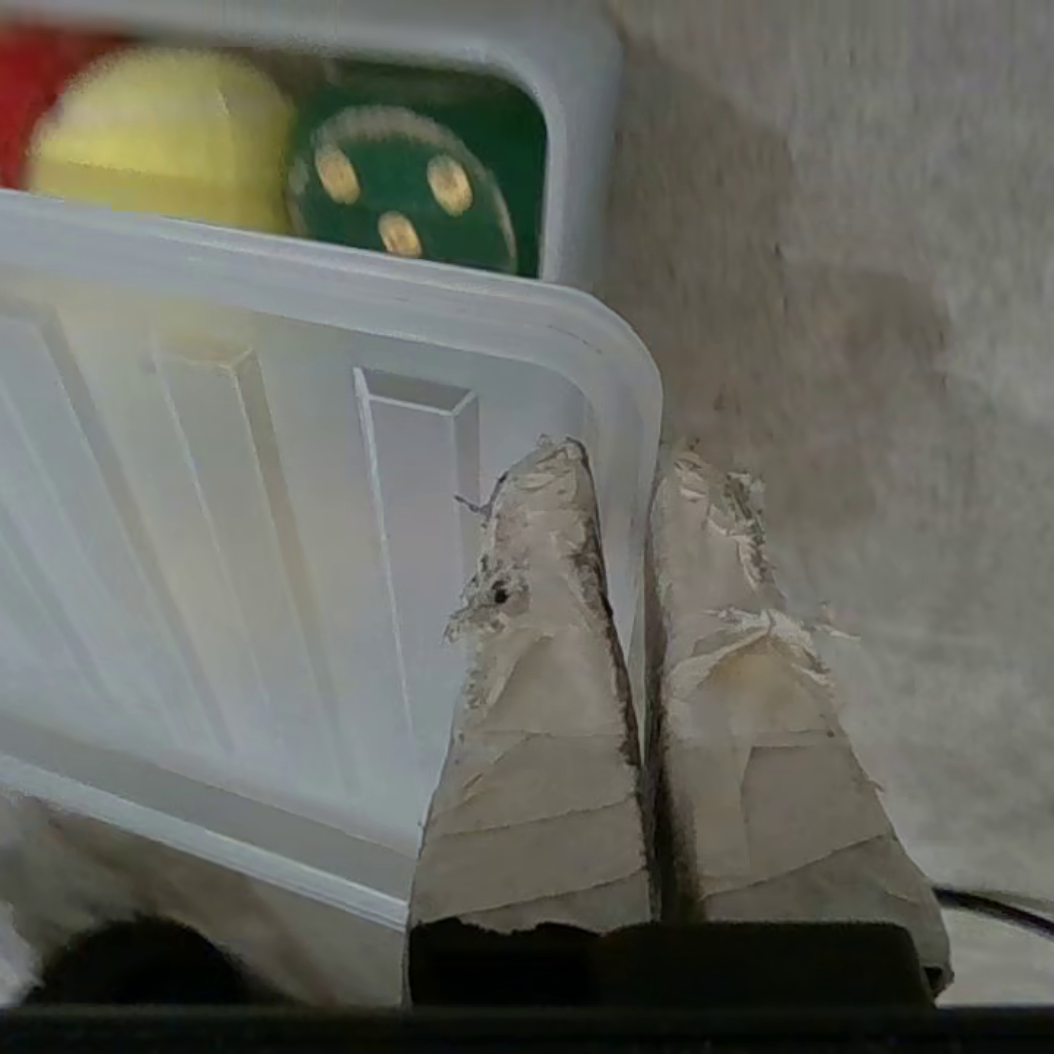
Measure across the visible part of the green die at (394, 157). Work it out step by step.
Physical size ~ 4.6 cm
Endpoints: (293, 141), (542, 182)
Size in the image = sqrt((542 - 293)**2 + (182 - 141)**2) = 252 px
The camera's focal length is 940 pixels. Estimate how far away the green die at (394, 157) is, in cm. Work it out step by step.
Distance = focal length * physical size / size in the image = 940 * 4.6 / 252 = 17.2 cm
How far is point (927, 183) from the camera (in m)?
0.185
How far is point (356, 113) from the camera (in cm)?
16.2
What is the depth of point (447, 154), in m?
0.159
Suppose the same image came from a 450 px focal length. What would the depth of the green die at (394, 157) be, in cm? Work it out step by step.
Distance = focal length * physical size / size in the image = 450 * 4.6 / 252 = 8.2 cm
